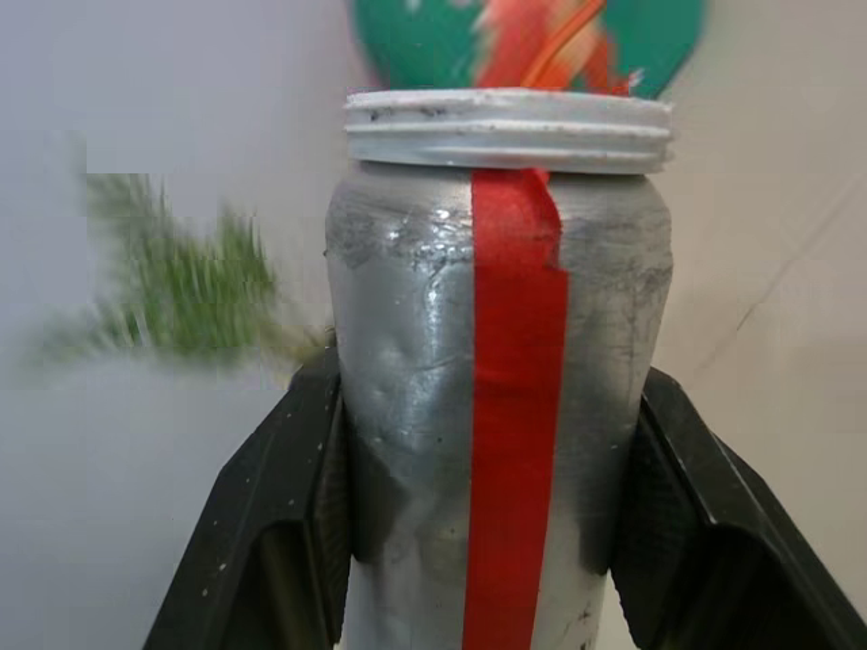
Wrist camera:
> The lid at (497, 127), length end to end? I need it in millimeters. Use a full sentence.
In the real world, the longest dimension of the lid at (497, 127) is about 39mm.
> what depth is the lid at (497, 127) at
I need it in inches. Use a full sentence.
Looking through the camera, the lid at (497, 127) is about 2.3in away.
